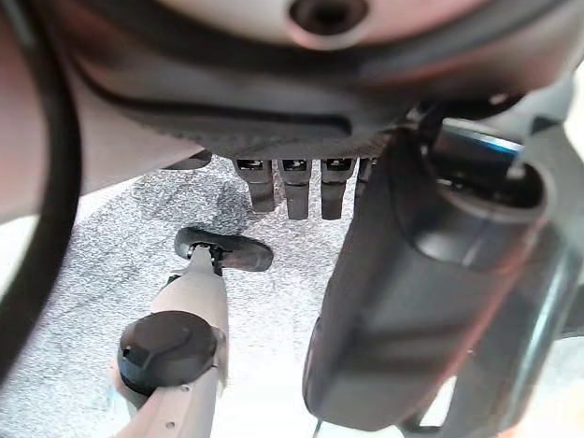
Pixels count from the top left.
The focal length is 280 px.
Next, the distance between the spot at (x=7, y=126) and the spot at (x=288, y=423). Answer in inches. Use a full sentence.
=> In the real scene, the spot at (x=7, y=126) and the spot at (x=288, y=423) are separated by 37.7 inches, point to point.
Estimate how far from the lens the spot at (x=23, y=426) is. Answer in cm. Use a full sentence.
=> In camera coordinates, the spot at (x=23, y=426) has a depth of 75.9 centimeters.
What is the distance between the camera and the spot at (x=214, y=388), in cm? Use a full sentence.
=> The spot at (x=214, y=388) is at a depth of 26.8 centimeters.
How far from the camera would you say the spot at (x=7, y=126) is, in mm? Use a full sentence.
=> From the lens, the spot at (x=7, y=126) is about 51 millimeters away.
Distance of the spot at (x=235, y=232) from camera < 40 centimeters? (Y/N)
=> N
